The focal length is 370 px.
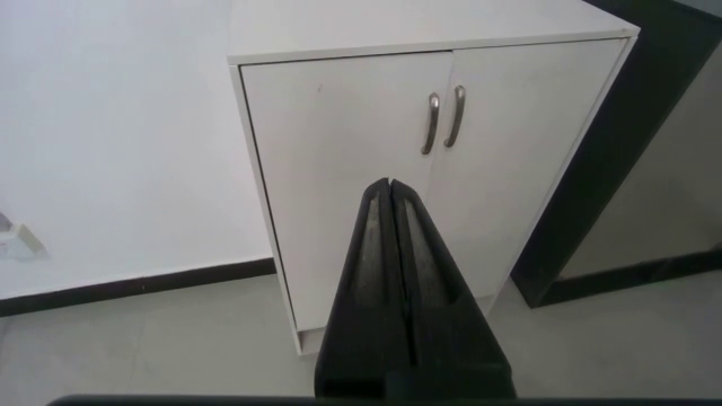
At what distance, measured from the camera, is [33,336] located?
93.7 cm

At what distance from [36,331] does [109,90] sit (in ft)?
2.37

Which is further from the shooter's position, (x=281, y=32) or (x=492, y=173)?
(x=492, y=173)

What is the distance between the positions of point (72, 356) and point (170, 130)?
2.142 feet

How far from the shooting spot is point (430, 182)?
22.07 inches

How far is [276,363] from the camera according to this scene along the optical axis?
0.92 meters

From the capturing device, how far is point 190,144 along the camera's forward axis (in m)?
0.74

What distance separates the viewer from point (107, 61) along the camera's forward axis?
610 mm

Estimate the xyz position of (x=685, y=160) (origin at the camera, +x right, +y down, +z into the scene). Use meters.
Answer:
(0.616, -0.088, 0.695)

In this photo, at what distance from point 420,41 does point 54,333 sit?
112.5cm

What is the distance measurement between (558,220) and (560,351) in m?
0.37

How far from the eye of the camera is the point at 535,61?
0.46 metres

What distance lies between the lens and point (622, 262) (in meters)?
0.96

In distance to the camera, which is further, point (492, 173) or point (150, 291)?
point (150, 291)

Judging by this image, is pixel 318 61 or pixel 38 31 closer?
pixel 318 61

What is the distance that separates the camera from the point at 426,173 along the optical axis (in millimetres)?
544

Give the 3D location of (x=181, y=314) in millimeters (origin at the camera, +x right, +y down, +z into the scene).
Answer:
(-476, 286, 988)
